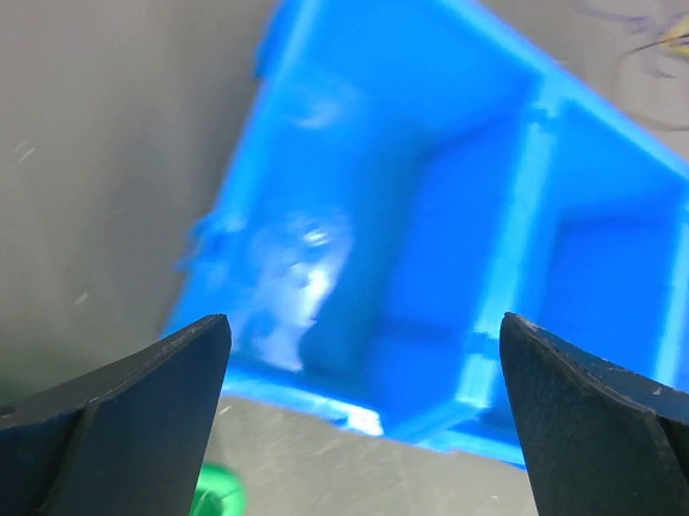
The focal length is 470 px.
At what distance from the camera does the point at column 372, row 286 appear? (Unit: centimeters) 33.8 centimetres
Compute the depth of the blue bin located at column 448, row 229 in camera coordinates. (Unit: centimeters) 29.6 centimetres
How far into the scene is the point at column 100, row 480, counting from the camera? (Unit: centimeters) 8.0 centimetres
